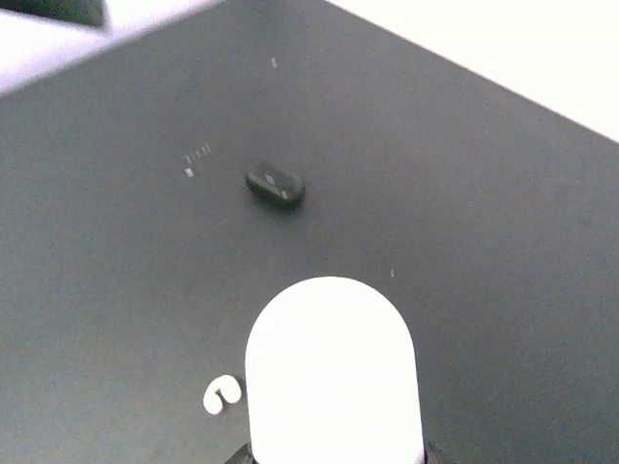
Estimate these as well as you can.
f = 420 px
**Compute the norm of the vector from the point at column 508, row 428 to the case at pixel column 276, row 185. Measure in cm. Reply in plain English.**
Roughly 29.5 cm.

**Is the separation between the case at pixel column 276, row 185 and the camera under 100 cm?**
Yes.

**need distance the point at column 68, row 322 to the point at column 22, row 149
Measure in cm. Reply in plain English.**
That's roughly 24.0 cm.

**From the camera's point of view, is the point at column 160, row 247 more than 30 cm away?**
Yes.

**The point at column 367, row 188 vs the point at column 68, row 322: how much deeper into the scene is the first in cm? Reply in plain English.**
9.2 cm, approximately.

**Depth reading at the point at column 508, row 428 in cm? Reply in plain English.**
Estimated at 31.1 cm.

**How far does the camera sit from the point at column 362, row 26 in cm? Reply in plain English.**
Around 65.5 cm.

